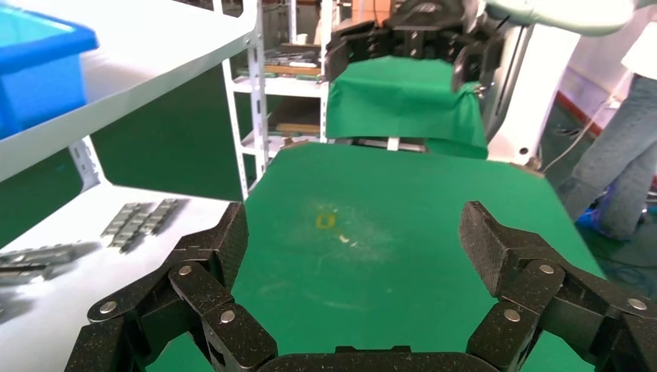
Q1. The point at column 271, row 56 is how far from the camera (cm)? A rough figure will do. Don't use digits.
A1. one hundred seventy-six centimetres

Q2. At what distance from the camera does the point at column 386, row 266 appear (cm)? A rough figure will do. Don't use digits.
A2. fifty-five centimetres

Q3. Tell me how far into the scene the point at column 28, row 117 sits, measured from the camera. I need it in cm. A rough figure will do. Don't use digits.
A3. twenty-four centimetres

